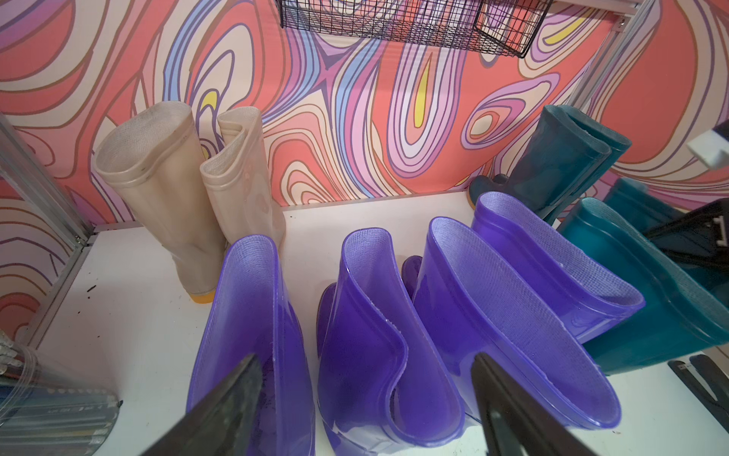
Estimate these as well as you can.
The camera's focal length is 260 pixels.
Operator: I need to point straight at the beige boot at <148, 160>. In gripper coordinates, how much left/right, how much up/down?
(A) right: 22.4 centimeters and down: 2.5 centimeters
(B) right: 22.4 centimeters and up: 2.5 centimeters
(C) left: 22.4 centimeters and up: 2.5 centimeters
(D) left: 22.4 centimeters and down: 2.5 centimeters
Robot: C
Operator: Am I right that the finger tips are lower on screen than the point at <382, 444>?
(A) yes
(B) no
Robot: B
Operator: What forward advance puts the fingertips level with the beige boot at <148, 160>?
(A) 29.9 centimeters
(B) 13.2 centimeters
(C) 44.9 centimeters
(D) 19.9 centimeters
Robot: D
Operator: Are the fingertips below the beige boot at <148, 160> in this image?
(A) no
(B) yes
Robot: B
